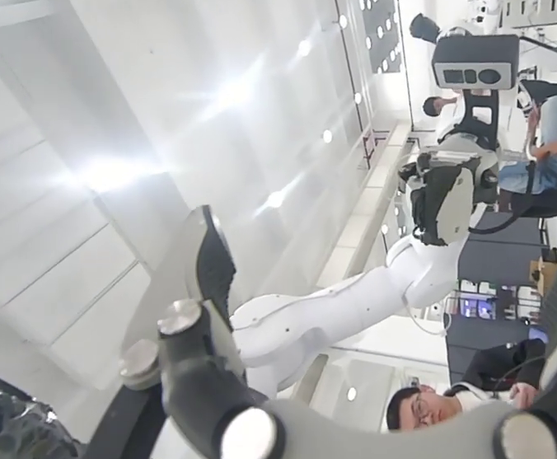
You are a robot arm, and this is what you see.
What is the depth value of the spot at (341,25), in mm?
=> 5928mm
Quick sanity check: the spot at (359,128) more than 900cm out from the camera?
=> nope
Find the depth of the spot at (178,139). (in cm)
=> 430.3cm
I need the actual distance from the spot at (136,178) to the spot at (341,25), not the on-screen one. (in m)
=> 4.182m
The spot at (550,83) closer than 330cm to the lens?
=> yep
